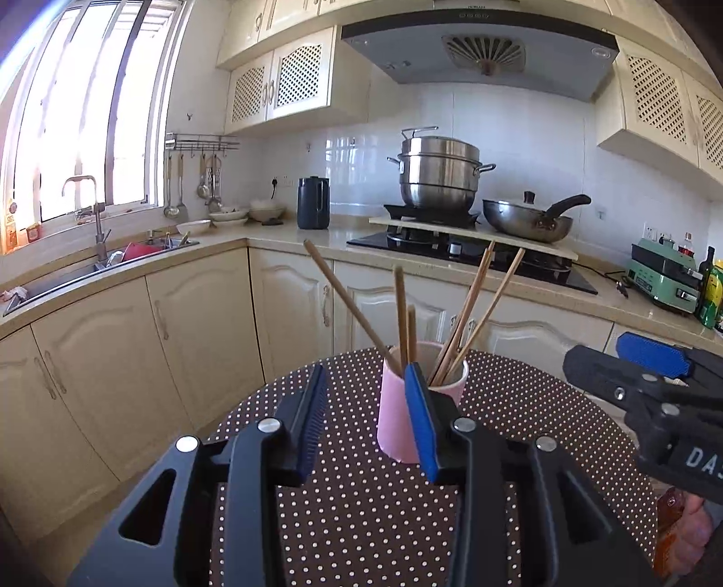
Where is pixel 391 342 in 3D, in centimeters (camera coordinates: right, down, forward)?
(8.2, 11.8, 82.2)

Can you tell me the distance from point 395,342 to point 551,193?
0.89m

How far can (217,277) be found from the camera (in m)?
0.90

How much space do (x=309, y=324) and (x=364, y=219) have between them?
654mm

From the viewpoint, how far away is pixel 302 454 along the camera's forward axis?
7.2 centimetres

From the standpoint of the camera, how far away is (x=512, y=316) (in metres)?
0.62

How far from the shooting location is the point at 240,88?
1083 millimetres

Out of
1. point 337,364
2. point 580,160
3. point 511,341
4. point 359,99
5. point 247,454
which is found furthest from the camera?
point 359,99

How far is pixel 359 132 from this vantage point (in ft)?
3.99

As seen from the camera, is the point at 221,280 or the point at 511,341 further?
the point at 221,280

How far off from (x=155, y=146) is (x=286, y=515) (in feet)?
5.21

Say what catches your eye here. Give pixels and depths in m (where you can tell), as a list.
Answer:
- sink (68,280)
- pink cup (398,407): 0.237 m
- steel pot (438,172): 0.773 m
- black kettle (313,203): 1.106 m
- brown polka-dot cloth (362,519): 0.195 m

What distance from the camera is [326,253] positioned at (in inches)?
32.46

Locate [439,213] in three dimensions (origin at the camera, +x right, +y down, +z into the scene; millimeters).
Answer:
(231, -271, 802)

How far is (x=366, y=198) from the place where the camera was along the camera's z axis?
1340 mm

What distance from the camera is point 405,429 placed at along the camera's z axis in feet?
0.79

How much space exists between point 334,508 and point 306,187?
1.13 metres

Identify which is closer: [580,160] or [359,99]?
[580,160]
